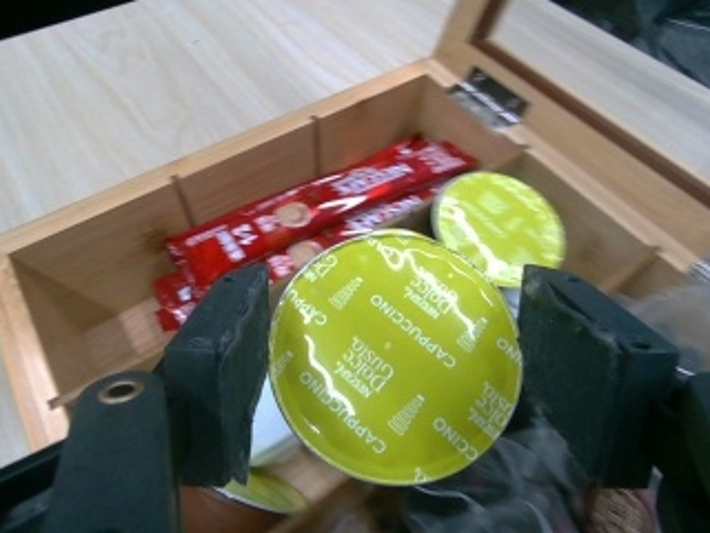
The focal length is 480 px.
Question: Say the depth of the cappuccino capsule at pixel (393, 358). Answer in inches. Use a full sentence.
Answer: In this image, the depth of the cappuccino capsule at pixel (393, 358) is roughly 3.3 in.

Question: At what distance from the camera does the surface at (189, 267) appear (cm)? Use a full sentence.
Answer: The surface at (189, 267) lies at roughly 20.7 cm from the camera.

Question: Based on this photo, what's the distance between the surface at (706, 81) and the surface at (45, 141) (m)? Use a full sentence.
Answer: In the real scene, the surface at (706, 81) and the surface at (45, 141) are separated by 1.774 m, point to point.

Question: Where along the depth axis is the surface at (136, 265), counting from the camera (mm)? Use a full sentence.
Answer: Along the camera's viewing axis, the surface at (136, 265) is 221 mm out.

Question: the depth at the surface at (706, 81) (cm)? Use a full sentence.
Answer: In camera coordinates, the surface at (706, 81) has a depth of 145.7 cm.

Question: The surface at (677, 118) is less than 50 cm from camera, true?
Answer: Yes.

